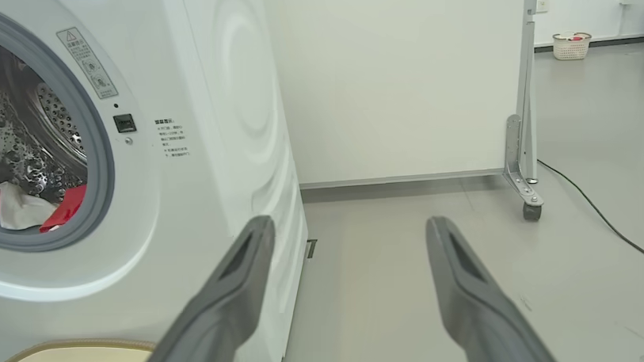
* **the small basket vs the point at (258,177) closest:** The point at (258,177).
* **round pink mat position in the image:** Can't see any round pink mat.
